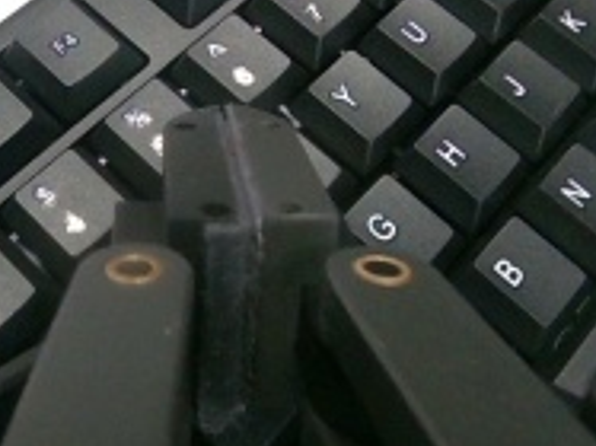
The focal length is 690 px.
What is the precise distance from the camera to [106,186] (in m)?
0.102

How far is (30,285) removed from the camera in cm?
9.5

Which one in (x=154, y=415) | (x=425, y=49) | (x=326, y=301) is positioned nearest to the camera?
(x=154, y=415)

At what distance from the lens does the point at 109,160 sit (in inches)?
4.24

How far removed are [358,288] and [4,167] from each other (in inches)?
2.42

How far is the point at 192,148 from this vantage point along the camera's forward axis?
88mm

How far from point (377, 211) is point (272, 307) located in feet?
0.117

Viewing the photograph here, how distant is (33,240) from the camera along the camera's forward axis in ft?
0.324

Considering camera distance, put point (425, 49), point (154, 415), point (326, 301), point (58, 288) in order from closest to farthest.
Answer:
1. point (154, 415)
2. point (326, 301)
3. point (58, 288)
4. point (425, 49)

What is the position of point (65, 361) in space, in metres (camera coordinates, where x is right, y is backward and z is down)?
(-0.021, -0.059, 0.012)

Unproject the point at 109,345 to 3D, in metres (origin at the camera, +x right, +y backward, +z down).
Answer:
(-0.017, -0.062, 0.011)

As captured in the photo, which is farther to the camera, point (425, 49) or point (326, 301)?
point (425, 49)

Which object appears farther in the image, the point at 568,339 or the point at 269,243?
the point at 568,339

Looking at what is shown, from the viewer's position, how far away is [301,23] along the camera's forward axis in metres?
0.121

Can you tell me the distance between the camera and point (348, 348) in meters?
0.070

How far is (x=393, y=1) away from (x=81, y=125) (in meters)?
0.062

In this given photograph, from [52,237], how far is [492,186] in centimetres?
6.9

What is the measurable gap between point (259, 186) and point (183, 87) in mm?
42

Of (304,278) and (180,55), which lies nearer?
(304,278)

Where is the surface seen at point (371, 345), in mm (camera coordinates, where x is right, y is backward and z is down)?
(6, -66, 11)

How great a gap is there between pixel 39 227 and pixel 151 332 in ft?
0.141

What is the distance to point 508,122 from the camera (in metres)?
0.123

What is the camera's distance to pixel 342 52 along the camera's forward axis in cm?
12.4
